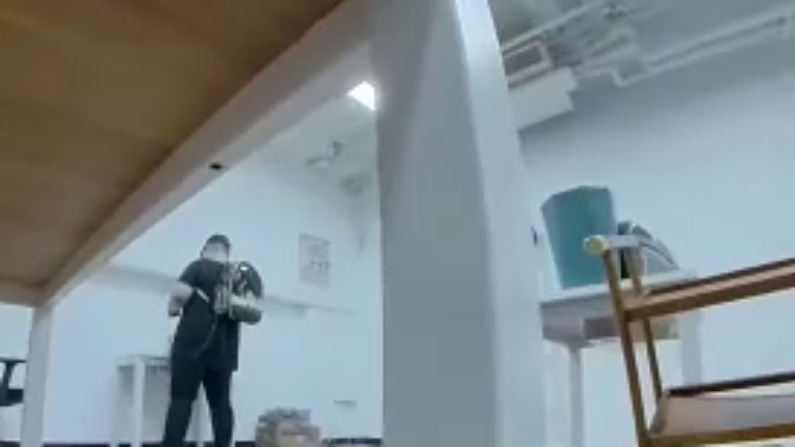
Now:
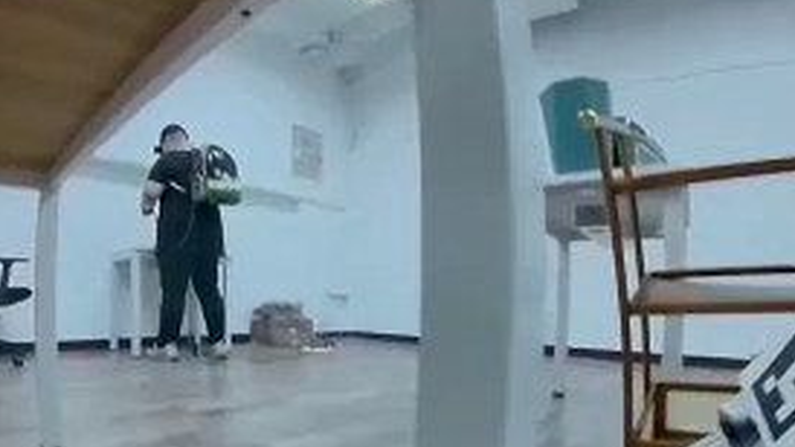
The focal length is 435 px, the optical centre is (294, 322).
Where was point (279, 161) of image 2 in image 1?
[288, 267]
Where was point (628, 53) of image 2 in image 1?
[625, 151]
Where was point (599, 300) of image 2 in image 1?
[613, 400]
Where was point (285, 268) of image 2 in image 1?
[292, 374]
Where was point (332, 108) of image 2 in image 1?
[340, 217]
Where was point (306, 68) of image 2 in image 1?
[314, 178]
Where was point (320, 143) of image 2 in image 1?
[328, 251]
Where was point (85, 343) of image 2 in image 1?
[84, 446]
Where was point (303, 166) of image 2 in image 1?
[311, 273]
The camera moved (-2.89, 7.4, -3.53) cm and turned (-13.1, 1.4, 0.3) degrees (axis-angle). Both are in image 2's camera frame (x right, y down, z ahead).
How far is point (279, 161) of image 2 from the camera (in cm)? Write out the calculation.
In image 1: (288, 267)
Lens distortion: small
With the camera's turn undone = (288, 267) rotated by (13.1, -1.4, -0.3) degrees = (276, 161)
Parallax in x = 276 - 279 = -3 px, too small to triangulate
Estimated depth ≈ 410.9 cm
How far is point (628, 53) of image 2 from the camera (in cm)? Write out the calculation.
In image 1: (625, 151)
Lens distortion: too large to triangulate
Estimated depth ≈ 257.6 cm
